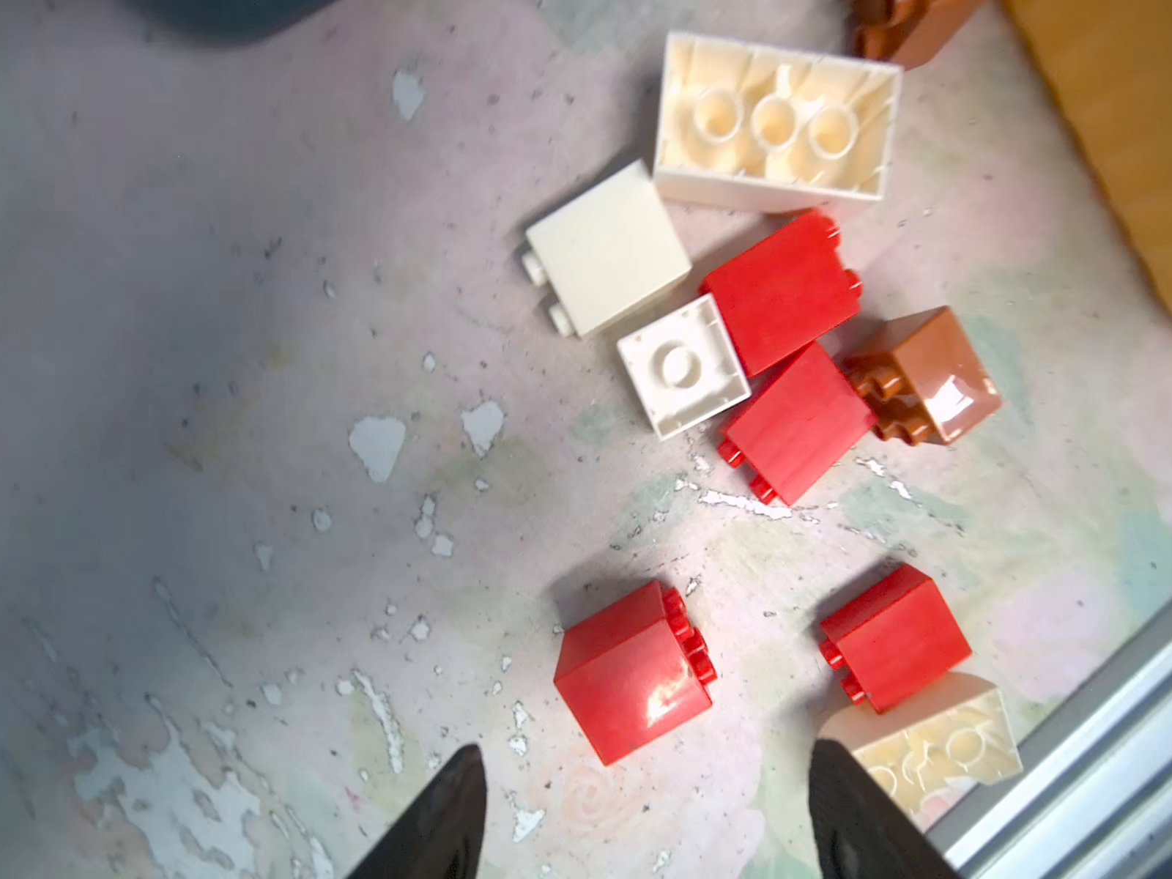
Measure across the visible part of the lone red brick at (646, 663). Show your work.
Real size: about 4.6 cm
Opposite edges: (570, 708), (700, 633)
Size in the image = sqrt((700 - 570)^2 + (708 - 633)^2) = 150 px
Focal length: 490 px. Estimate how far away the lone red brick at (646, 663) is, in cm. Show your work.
Depth = focal length * real size / size in the image = 490 * 4.6 / 150 = 15.0 cm
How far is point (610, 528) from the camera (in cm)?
17.0
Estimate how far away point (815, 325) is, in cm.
14.7
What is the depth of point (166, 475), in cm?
16.1
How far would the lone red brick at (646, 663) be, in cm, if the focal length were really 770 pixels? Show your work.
Depth = focal length * real size / size in the image = 770 * 4.6 / 150 = 23.6 cm
